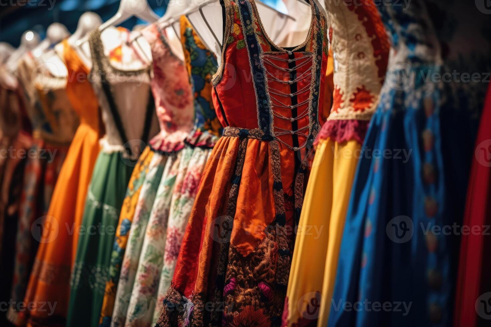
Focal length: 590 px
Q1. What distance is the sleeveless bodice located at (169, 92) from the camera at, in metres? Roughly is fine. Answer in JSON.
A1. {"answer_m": 2.2}

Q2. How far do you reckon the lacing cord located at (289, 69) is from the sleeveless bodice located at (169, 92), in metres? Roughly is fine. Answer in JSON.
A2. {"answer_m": 0.6}

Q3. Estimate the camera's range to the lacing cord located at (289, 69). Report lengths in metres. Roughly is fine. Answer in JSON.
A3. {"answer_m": 1.8}

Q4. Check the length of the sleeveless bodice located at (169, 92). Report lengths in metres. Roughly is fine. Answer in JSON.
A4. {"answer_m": 0.5}

